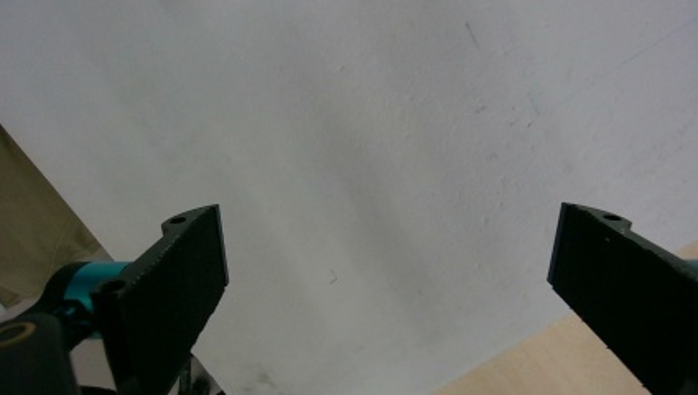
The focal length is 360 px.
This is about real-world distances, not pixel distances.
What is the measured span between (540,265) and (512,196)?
0.155ft

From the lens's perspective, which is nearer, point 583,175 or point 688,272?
point 688,272

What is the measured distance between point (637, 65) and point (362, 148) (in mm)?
158

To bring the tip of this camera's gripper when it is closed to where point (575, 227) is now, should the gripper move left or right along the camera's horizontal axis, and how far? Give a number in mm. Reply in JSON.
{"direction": "right", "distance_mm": 49}

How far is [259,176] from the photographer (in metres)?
0.20

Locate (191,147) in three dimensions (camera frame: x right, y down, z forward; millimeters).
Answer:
(-85, -27, 194)

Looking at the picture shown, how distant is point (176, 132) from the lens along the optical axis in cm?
19.2

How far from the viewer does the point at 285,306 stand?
0.695 feet

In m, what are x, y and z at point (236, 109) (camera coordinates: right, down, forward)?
(-0.060, -0.047, 0.191)

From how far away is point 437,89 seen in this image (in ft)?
0.64

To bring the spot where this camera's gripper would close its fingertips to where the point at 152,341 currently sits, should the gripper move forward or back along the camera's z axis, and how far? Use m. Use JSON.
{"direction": "back", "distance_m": 0.047}

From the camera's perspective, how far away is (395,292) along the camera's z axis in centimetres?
21.3

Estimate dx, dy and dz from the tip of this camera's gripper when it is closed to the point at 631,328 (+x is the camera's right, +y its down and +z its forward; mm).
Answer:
(49, 21, -39)

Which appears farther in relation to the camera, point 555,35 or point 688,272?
point 555,35

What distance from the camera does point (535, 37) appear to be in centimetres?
19.1

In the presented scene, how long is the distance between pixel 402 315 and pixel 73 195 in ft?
0.65

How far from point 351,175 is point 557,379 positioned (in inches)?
7.42

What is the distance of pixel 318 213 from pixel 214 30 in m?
0.11

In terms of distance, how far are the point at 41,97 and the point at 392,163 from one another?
18.9 cm

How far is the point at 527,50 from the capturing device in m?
0.19

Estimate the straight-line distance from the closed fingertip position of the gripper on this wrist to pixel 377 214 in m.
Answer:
0.09

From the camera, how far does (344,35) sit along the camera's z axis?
0.613 ft

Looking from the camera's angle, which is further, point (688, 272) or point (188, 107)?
point (188, 107)

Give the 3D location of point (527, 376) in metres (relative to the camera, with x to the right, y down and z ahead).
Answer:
(0.115, 0.115, 0.228)

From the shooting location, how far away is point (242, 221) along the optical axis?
0.20 meters
